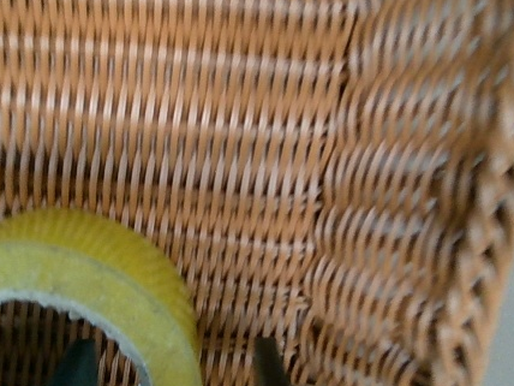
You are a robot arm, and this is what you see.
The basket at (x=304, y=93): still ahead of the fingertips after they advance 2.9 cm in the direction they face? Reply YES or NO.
NO.
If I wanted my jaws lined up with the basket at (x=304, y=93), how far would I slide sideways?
Right: 4.7 cm.
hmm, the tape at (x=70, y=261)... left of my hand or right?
Left.
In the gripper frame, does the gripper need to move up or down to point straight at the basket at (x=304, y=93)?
Up.
